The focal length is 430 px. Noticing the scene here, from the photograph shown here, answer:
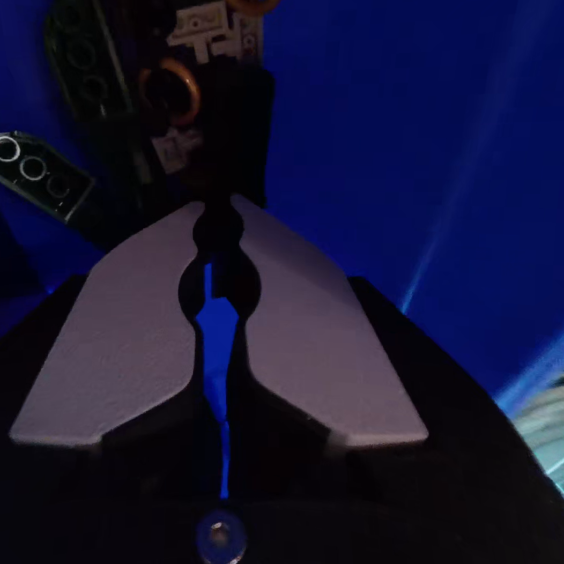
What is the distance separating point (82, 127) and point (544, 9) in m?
0.099

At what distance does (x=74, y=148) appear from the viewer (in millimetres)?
116

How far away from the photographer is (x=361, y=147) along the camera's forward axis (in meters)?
0.091

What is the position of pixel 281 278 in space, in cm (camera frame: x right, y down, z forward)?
(-0.1, -0.2, 9.5)

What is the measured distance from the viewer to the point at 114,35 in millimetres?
95

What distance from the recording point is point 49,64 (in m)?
0.092

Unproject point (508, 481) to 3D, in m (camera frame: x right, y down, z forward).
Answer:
(0.030, 0.026, 0.067)

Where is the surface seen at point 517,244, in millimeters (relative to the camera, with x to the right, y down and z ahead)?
(33, -7, 68)

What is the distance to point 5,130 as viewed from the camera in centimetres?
10.4

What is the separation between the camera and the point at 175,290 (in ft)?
0.289

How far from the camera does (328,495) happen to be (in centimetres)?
6.1

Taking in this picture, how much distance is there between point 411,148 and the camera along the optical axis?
7.9cm

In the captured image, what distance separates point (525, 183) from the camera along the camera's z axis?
63 millimetres
